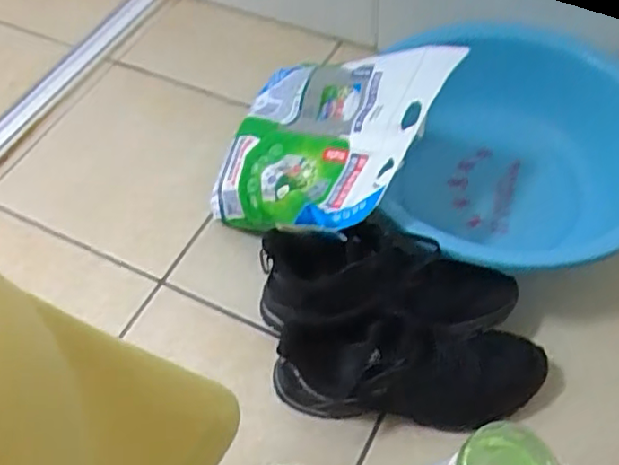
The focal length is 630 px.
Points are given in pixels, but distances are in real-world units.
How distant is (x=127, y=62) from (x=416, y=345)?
2.444 ft

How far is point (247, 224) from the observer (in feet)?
2.599

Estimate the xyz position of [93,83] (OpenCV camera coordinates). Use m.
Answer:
(-0.354, -0.245, 1.034)

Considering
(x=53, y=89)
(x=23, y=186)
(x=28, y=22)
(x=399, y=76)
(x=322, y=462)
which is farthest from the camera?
(x=28, y=22)

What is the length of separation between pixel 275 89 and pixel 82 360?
63.9cm

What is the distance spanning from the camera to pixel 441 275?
0.629 meters

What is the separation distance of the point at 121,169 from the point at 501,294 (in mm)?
572

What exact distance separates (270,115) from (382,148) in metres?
0.242

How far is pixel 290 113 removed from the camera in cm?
82.4

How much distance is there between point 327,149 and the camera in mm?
707

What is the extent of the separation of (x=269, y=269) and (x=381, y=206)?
13.9cm

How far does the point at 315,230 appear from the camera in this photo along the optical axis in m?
0.671

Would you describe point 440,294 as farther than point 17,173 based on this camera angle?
No

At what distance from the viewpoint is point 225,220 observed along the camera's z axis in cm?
80.2

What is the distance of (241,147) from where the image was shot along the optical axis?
801 millimetres

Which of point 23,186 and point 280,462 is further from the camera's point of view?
point 23,186

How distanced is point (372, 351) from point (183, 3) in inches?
33.65

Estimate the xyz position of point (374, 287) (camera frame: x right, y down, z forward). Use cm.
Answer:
(6.5, 5.5, 63.3)

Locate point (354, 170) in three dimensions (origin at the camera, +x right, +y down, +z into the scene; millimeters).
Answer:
(48, -67, 672)

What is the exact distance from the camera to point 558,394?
0.656 metres

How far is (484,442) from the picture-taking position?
393mm

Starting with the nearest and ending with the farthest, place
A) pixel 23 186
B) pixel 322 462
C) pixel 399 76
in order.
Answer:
pixel 322 462 → pixel 399 76 → pixel 23 186

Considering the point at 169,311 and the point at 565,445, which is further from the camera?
the point at 169,311
